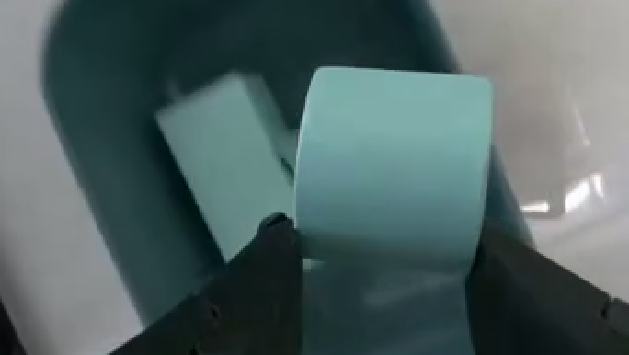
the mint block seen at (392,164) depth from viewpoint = 0.10 m
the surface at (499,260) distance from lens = 0.09 m
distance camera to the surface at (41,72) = 0.16 m
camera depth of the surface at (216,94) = 0.18 m
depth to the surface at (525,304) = 0.08 m
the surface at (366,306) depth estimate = 0.22 m
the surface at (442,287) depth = 0.21 m
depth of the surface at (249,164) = 0.18 m
